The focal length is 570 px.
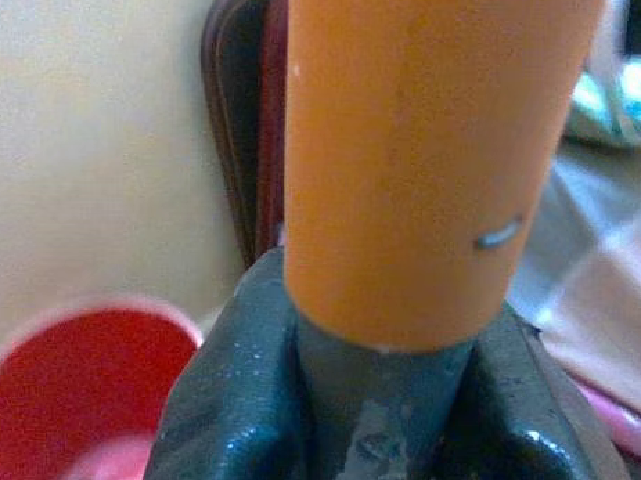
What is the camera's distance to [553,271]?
0.59 meters

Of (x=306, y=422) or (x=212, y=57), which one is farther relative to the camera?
(x=212, y=57)

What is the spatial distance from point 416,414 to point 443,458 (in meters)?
0.01

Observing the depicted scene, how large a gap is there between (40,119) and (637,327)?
0.63m

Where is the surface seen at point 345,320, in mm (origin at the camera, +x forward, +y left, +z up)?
(58, -3, -8)

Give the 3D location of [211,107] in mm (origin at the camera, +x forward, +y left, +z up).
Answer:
(714, 138, 168)

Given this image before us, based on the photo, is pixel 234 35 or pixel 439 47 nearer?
pixel 439 47

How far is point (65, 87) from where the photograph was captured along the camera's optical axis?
57.3 cm

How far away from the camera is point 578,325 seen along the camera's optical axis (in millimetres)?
594

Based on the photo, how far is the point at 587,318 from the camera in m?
0.59

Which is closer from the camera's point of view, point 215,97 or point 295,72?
point 295,72

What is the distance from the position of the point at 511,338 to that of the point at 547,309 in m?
0.58

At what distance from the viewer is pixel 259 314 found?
0.227ft

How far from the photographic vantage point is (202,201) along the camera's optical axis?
32.49 inches

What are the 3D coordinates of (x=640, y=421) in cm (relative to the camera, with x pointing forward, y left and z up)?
(58.7, -32.8, -18.6)

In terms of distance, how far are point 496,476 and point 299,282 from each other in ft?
0.10

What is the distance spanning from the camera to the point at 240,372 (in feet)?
0.20

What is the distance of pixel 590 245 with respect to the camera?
561 millimetres

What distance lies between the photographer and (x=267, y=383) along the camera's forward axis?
0.203 ft

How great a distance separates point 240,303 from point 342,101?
0.03 metres

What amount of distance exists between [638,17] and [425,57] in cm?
21.3
